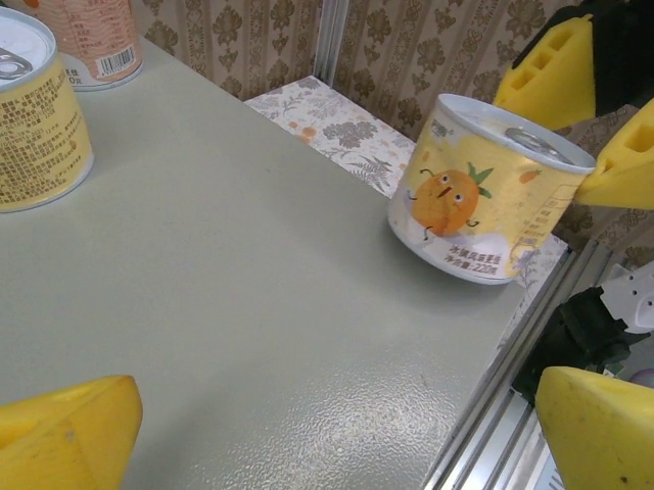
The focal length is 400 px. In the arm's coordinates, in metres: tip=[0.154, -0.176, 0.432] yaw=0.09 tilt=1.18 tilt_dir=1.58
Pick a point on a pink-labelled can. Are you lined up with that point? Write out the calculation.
Pink-labelled can: at (94, 31)
Going straight down, the gripper lands at: (304, 461)
Error right in the image: about -0.139 m
Error up in the image: about 0.215 m
Image right, in the arm's axes = (cos(yaw), sin(yaw)) = (cos(0.09), sin(0.09)) = (0.996, 0.090)
Image up, in the arm's axes = (-sin(yaw), cos(yaw)) = (-0.090, 0.996)
Move = error right * image right + error up * image up = -0.139 * (0.996, 0.090) + 0.215 * (-0.090, 0.996) = (-0.158, 0.202) m
Target = tip + move = (0.154, -0.176) + (-0.158, 0.202) = (-0.004, 0.026) m
Distance to move = sqrt((-0.158)^2 + 0.202^2) = 0.256 m
Lined up (within 0.02 m)? 0.256 >= 0.02, so no
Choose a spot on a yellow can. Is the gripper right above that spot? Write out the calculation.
Yellow can: at (492, 179)
Going straight down, the gripper lands at: (304, 461)
Error right in the image: about 0.064 m
Error up in the image: about 0.088 m
Image right, in the arm's axes = (cos(yaw), sin(yaw)) = (cos(0.09), sin(0.09)) = (0.996, 0.090)
Image up, in the arm's axes = (-sin(yaw), cos(yaw)) = (-0.090, 0.996)
Move = error right * image right + error up * image up = 0.064 * (0.996, 0.090) + 0.088 * (-0.090, 0.996) = (0.056, 0.093) m
Target = tip + move = (0.154, -0.176) + (0.056, 0.093) = (0.210, -0.083) m
Distance to move = sqrt(0.056^2 + 0.093^2) = 0.109 m
Lined up (within 0.02 m)? 0.109 >= 0.02, so no
